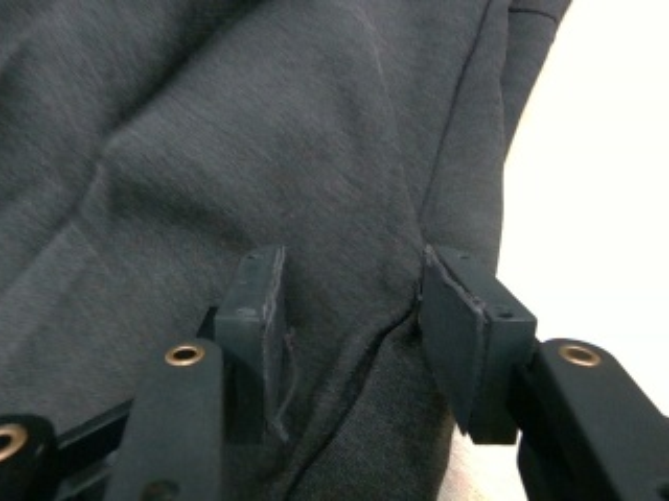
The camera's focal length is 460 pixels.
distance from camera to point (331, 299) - 11.0 centimeters
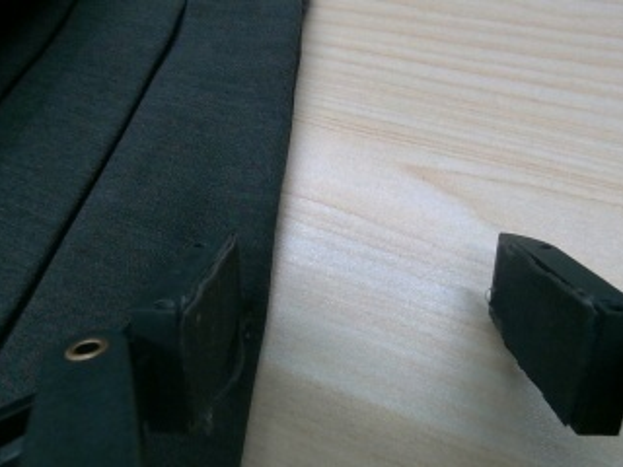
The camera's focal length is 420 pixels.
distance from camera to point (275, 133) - 13.6 centimeters
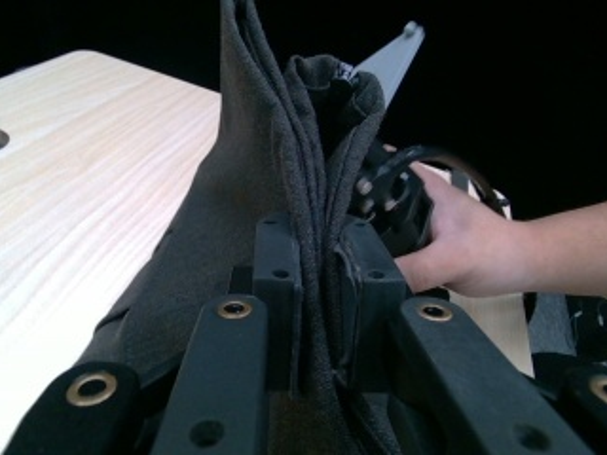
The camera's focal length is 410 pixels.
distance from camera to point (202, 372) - 5.8 centimeters
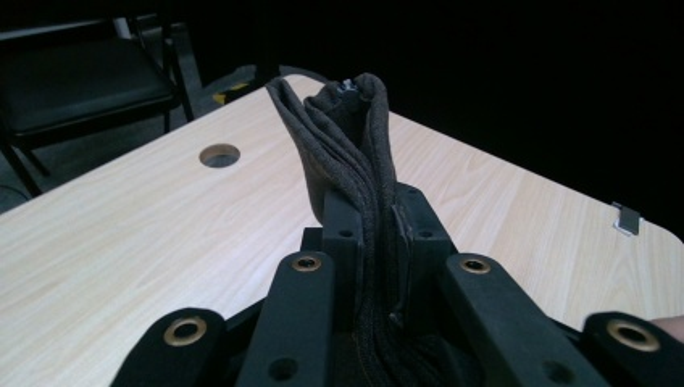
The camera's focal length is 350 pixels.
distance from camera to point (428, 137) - 51.4 centimeters
